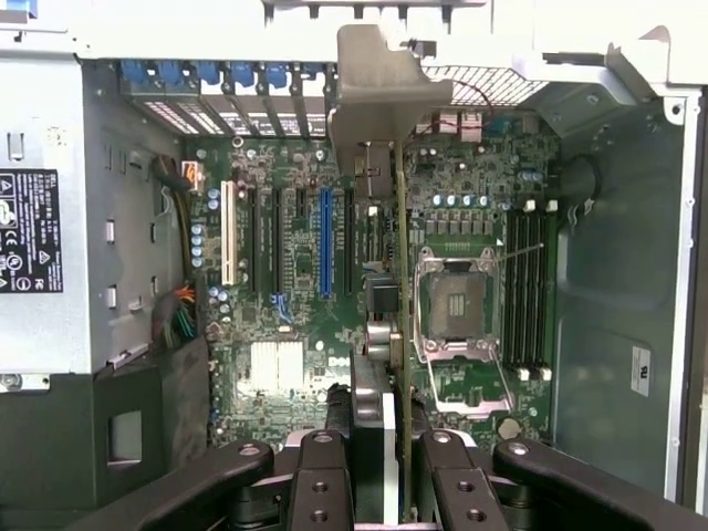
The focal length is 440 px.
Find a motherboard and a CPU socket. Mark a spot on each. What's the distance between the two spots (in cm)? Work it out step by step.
Motherboard: at (294, 361), depth ≈ 37.8 cm
CPU socket: at (456, 304), depth ≈ 38.6 cm
Difference across the image ≈ 15.0 cm
Depth difference = 38.6 − 37.8 = 0.8 cm
Distance = √(difference across the image² + depth difference²) = √(15.0² + 0.8²) = 15.0 cm
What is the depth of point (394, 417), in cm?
11.9
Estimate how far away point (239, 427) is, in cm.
38.2
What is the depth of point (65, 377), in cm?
22.9
